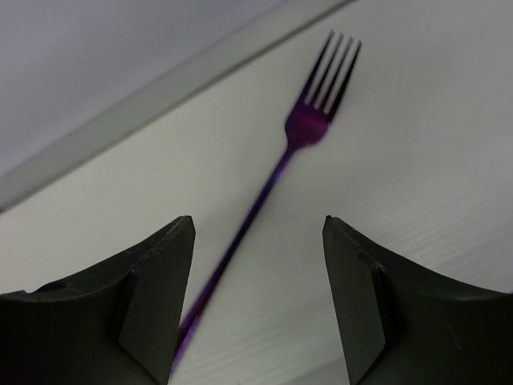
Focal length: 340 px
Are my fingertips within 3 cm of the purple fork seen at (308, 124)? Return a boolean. false
